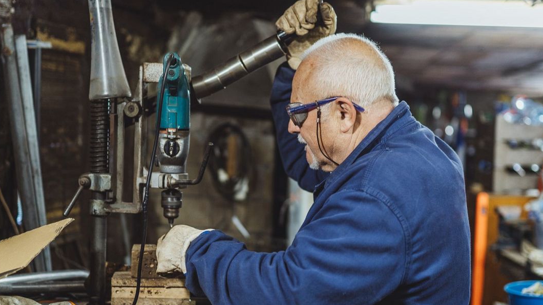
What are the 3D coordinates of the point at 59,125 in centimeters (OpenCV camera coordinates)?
(-125, -16, 338)

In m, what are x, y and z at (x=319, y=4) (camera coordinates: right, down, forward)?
(0.16, -0.50, 1.98)

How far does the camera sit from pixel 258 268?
133cm

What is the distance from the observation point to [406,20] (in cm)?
426

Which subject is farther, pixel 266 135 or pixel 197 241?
pixel 266 135

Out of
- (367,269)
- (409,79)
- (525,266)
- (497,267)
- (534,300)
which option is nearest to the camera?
(367,269)

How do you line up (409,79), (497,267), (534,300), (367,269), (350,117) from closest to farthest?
(367,269)
(350,117)
(534,300)
(497,267)
(409,79)

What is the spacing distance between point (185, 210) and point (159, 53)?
1368mm

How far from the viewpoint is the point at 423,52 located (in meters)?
6.41

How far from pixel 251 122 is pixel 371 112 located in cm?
362

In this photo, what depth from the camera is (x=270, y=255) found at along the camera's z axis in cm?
137

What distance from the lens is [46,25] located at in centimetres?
326

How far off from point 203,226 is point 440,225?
3.81 metres

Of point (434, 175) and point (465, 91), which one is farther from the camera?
point (465, 91)

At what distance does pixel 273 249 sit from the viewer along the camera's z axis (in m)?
5.00

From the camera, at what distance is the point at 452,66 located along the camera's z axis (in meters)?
7.50

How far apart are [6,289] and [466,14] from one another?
349 centimetres

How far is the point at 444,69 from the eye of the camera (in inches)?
310

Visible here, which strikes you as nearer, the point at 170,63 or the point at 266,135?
the point at 170,63

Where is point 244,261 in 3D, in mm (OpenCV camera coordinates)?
(-65, 260, 1358)

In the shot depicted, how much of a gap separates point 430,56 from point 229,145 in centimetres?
292

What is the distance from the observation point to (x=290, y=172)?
2.19 meters

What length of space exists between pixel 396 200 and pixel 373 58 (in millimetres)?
451
